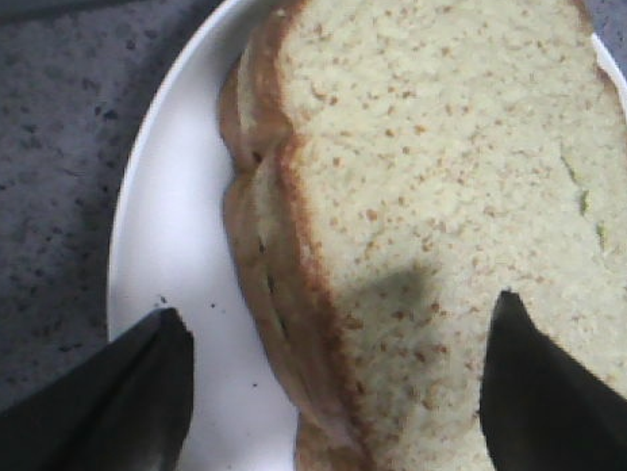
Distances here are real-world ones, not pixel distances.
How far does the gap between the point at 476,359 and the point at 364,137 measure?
0.187ft

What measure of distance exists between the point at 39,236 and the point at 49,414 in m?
0.074

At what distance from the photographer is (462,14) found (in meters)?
0.152

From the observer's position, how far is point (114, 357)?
96mm

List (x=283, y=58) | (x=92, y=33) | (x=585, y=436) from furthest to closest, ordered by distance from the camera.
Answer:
(x=92, y=33) > (x=283, y=58) > (x=585, y=436)

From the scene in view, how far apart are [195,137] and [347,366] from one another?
0.063 metres

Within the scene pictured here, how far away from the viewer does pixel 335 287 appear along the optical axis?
0.444ft

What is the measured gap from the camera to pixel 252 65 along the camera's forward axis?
0.135 metres

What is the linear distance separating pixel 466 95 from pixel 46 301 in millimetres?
103

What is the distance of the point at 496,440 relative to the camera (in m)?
0.111

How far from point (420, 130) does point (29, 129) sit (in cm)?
8.4

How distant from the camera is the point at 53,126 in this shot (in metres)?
0.149

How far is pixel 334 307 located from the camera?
0.135 metres

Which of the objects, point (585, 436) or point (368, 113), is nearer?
point (585, 436)

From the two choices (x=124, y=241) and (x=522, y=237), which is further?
(x=522, y=237)

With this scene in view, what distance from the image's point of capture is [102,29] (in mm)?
154

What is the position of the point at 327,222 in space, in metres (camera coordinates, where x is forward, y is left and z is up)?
(0.134, -0.003, 0.003)

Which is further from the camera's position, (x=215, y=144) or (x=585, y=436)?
(x=215, y=144)

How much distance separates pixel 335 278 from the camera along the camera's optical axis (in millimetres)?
135

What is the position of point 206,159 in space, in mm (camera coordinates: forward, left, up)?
(158, 25, 18)

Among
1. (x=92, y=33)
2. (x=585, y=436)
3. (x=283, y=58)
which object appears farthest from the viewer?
(x=92, y=33)

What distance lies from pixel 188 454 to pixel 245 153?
0.220 feet

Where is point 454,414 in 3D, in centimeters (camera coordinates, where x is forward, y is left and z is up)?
(14.8, -3.2, -4.0)
